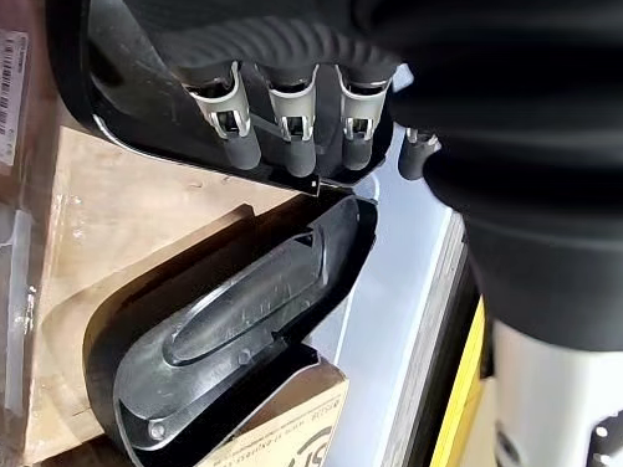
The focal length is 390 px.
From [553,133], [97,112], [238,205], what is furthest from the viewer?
[238,205]

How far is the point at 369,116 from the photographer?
149 millimetres

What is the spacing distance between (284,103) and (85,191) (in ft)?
0.444

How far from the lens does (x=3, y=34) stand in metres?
0.237

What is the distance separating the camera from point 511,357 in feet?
0.221

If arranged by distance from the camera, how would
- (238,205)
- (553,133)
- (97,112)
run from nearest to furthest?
(553,133), (97,112), (238,205)

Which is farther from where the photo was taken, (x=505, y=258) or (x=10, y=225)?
(x=10, y=225)

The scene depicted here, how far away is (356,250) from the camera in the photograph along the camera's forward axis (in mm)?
382

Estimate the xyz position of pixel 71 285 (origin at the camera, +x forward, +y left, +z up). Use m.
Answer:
(0.223, 0.135, -0.029)

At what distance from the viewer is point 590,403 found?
0.200 feet

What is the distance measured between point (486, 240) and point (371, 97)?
3.53 inches

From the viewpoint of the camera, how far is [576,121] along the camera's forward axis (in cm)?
4.5

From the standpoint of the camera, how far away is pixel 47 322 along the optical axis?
220 millimetres

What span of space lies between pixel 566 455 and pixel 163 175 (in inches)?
9.33

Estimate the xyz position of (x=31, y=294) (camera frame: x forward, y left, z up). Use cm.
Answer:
(21.8, 15.4, -3.4)

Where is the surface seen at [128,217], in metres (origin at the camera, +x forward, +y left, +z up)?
(0.235, 0.109, 0.009)

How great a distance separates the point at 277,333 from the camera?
323 mm

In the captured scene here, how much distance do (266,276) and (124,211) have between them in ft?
0.345

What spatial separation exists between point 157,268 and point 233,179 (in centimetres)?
8.2

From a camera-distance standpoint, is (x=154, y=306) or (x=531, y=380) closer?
(x=531, y=380)

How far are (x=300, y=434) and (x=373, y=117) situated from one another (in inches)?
11.76

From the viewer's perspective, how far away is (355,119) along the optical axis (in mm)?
152

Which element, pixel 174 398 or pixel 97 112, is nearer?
pixel 97 112
